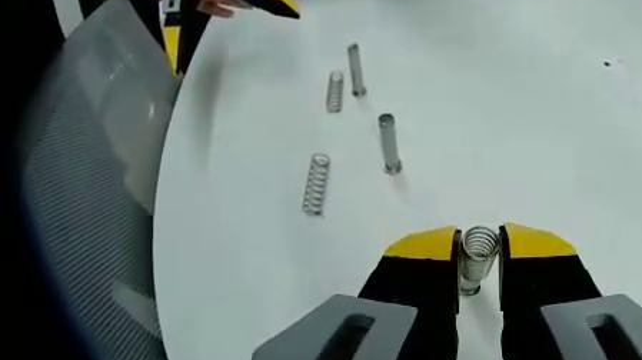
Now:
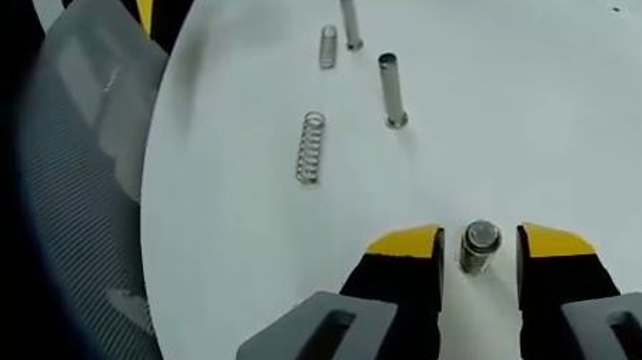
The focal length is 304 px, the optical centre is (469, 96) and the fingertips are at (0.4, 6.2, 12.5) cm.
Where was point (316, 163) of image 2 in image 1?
[321, 198]
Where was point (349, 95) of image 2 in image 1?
[353, 138]
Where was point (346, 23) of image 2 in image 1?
[352, 72]
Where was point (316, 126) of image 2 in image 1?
[322, 166]
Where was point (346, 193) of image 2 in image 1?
[346, 225]
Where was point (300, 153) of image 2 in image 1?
[307, 189]
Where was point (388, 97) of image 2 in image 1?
[386, 148]
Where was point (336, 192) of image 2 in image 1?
[338, 224]
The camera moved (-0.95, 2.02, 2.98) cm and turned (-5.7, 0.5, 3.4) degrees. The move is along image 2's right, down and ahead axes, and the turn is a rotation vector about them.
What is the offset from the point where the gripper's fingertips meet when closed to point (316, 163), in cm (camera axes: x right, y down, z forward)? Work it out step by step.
In image 1: (321, 198)
Lens distortion: too large to triangulate
Estimated depth ≈ 18.1 cm
Right of the camera ≈ -10.2 cm
Down from the camera ≈ 4.5 cm
From the fingertips = (right, down, depth) − fingertips = (-10.2, 4.5, 18.1) − (0.4, 6.2, 12.5) = (-10.6, -1.7, 5.6) cm
If I closed now, would that point be between the fingertips? no
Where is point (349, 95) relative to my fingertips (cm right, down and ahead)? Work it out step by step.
In image 1: (353, 138)
Lens distortion: too large to triangulate
Estimated depth ≈ 23.1 cm
Right of the camera ≈ -9.7 cm
Down from the camera ≈ -0.1 cm
From the fingertips = (right, down, depth) − fingertips = (-9.7, -0.1, 23.1) − (0.4, 6.2, 12.5) = (-10.1, -6.3, 10.6) cm
If I closed now, would that point be between the fingertips? no
